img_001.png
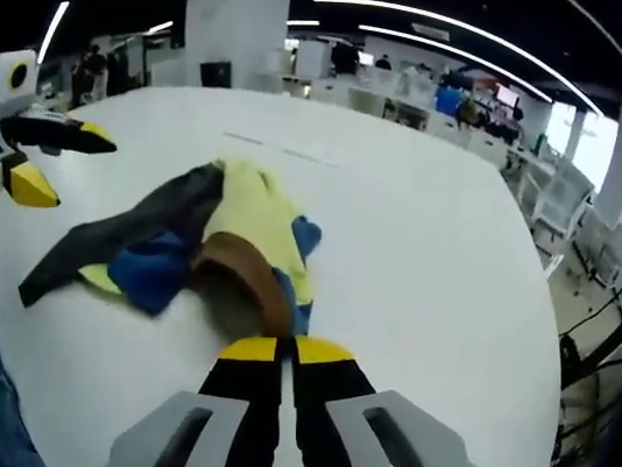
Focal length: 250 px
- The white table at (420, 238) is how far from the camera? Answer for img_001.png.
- It's about 307 mm away.
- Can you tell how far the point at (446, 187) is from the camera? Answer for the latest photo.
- 463 mm, roughly.
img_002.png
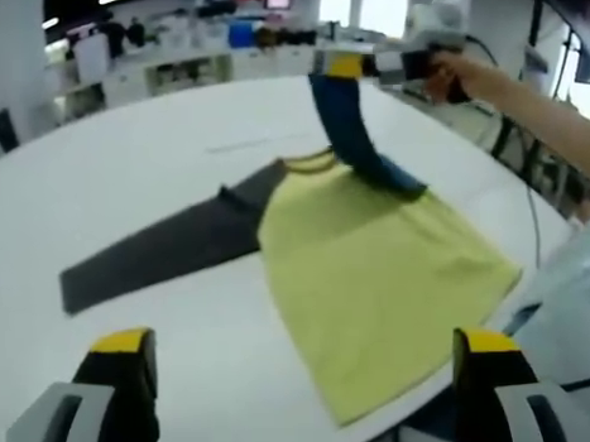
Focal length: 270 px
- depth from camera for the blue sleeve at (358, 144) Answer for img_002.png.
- That's 391 mm.
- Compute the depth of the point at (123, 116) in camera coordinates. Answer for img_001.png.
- About 661 mm.
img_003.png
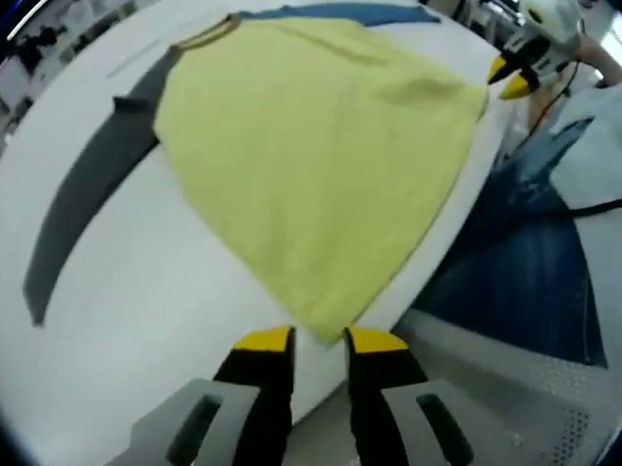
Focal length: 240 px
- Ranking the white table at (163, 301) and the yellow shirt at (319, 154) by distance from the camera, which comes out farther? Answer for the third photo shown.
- Probably the yellow shirt.
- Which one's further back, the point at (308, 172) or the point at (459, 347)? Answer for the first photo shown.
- It's the point at (308, 172).
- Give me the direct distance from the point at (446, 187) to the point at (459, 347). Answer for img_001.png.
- I get 374 mm.
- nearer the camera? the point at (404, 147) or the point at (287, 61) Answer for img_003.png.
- Looks like the point at (404, 147).
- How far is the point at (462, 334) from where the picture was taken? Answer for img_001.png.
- Somewhere near 196 mm.
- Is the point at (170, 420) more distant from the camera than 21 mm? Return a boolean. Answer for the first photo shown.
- true
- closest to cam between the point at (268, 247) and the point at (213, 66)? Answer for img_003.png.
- It looks like the point at (268, 247) is nearer.
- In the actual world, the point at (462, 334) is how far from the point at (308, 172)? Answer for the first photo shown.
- About 331 mm.
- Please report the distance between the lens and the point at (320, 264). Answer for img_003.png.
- Approximately 164 mm.
